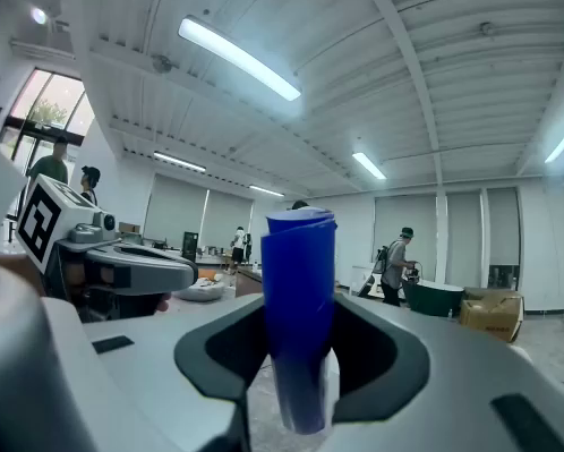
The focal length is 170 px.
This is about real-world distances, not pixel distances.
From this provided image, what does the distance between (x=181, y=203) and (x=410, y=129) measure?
6119mm

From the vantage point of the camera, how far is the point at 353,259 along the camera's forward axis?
4392mm

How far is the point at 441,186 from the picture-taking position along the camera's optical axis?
9.314ft

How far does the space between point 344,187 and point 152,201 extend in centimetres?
583.2

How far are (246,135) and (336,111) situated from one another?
1.652 m

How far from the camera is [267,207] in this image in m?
6.561

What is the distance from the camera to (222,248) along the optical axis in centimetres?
596.8

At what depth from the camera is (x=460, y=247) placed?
8.142 ft

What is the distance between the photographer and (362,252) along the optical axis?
4238 millimetres

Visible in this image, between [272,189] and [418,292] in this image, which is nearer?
[418,292]

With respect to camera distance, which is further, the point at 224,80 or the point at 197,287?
the point at 197,287

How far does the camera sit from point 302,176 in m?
4.470

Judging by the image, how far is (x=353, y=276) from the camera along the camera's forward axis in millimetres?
3781

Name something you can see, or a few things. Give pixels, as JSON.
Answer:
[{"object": "blue bottle", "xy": [298, 263]}]

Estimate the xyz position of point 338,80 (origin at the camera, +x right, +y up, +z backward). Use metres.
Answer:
(0.557, 1.548, -1.390)

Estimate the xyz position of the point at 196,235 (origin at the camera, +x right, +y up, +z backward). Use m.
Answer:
(-2.514, -0.288, -4.873)

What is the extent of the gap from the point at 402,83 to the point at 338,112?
0.898 m

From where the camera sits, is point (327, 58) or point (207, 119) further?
point (207, 119)
